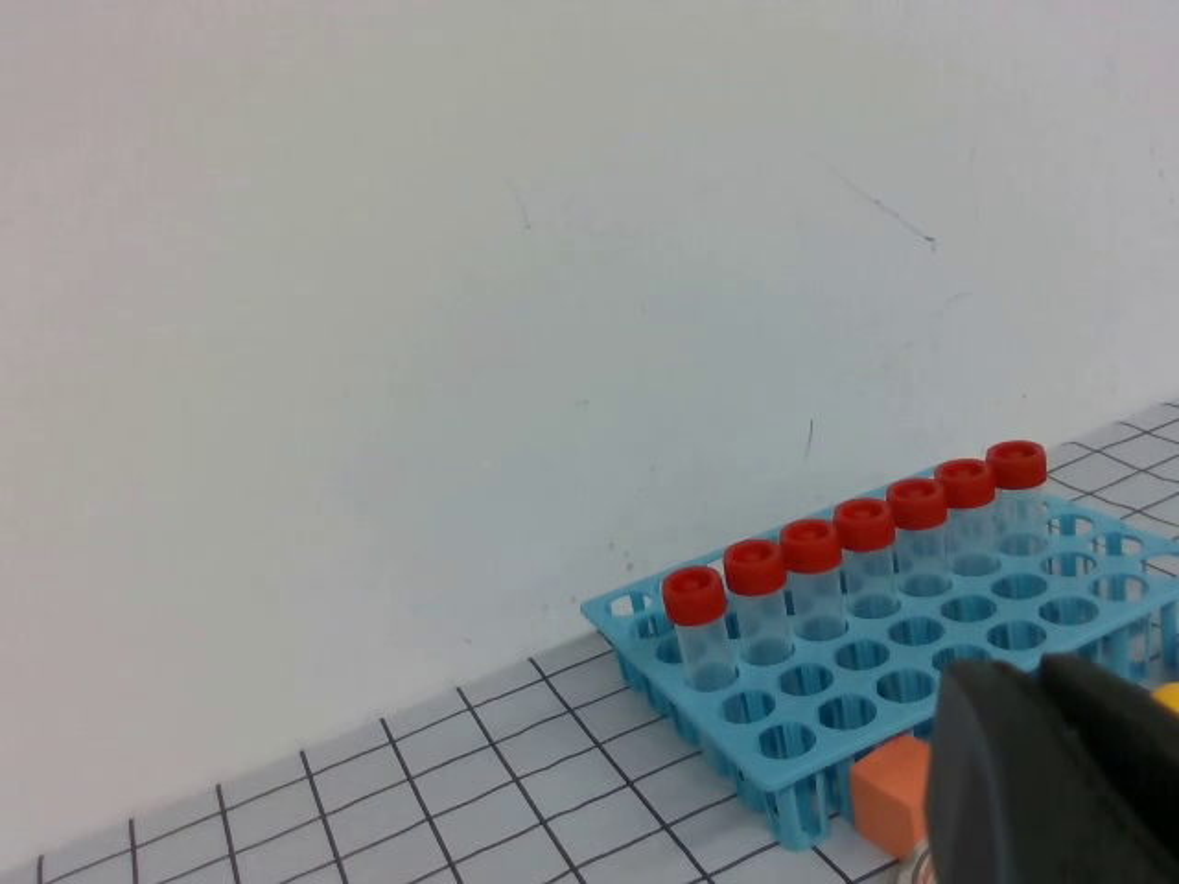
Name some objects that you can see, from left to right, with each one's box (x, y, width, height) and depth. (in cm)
blue test tube rack: [582, 497, 597, 352], 50.8 cm
orange block: [849, 735, 81, 125], 47.9 cm

